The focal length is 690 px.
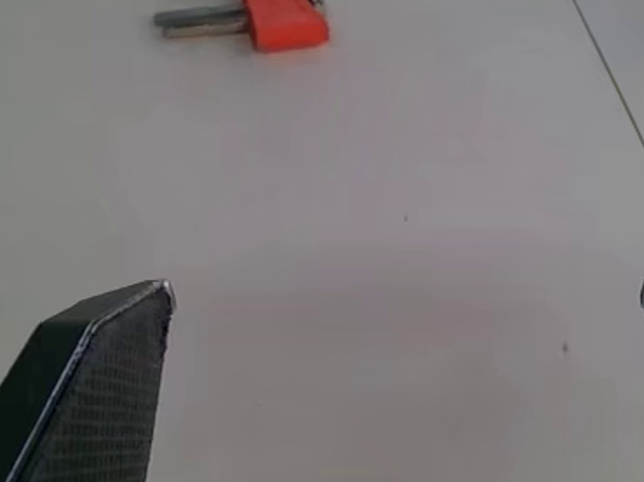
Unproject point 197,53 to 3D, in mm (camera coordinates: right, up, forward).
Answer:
(-48, 73, 269)

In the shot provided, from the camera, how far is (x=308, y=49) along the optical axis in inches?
11.12

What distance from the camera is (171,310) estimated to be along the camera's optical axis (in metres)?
0.104

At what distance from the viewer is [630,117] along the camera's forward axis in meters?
0.303

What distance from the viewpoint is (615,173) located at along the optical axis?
27.9 cm

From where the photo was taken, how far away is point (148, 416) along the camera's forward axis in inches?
3.62

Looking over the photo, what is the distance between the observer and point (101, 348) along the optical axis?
7.3 cm

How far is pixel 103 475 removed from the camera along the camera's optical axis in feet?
0.241

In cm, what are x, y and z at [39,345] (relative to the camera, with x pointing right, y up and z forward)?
(-3.0, -1.1, 7.2)

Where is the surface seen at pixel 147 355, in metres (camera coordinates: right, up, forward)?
(-0.023, -0.015, 0.090)

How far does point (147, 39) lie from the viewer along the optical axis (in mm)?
267

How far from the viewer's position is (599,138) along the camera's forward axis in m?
0.289
